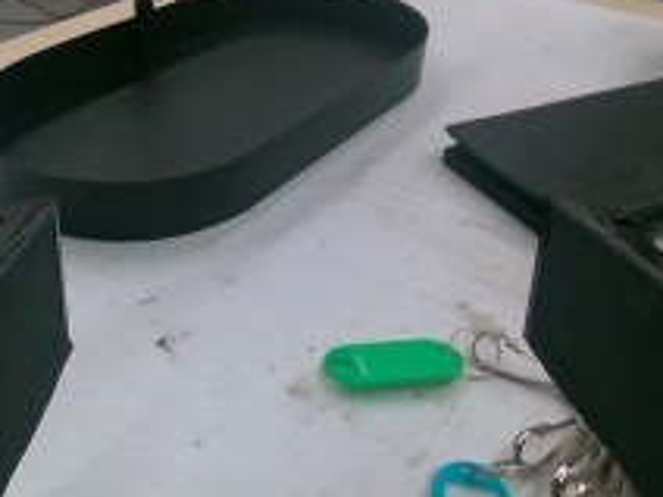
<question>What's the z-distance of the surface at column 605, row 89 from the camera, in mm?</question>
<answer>443 millimetres</answer>
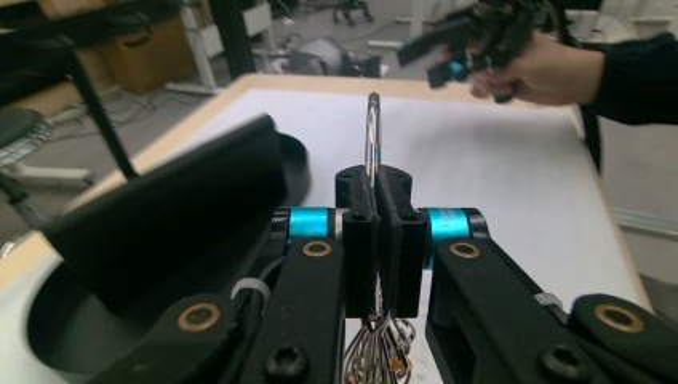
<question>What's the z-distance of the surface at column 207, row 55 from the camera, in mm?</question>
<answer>2042 millimetres</answer>
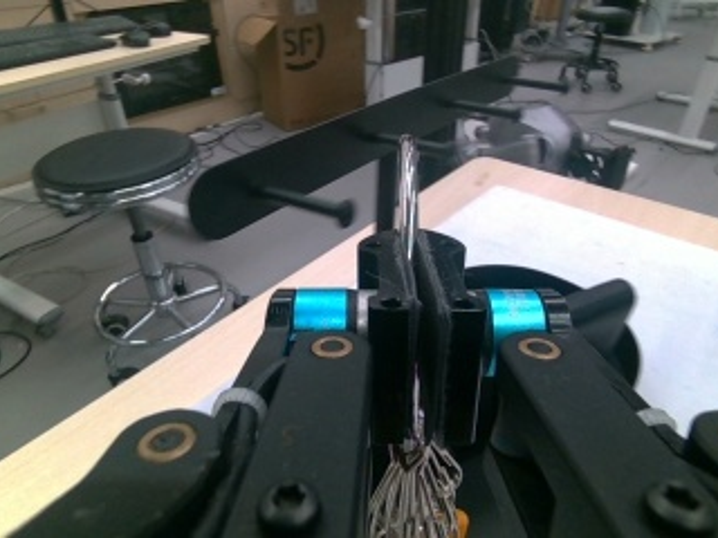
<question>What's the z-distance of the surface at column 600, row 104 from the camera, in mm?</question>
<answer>2839 millimetres</answer>
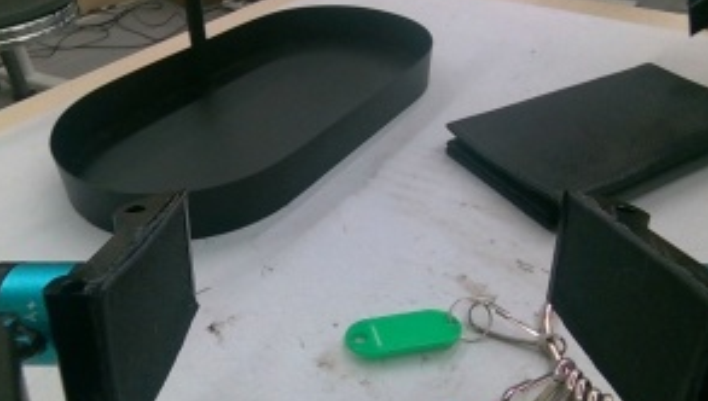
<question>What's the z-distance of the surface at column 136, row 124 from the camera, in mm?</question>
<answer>357 millimetres</answer>
